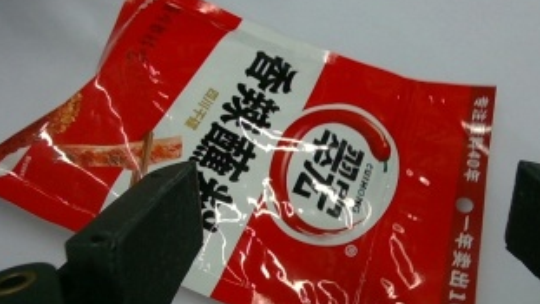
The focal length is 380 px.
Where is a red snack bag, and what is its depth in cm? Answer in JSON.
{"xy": [337, 148], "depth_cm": 19.7}
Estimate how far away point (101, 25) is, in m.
0.22
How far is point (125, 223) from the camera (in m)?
0.06
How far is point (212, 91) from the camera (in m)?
0.19
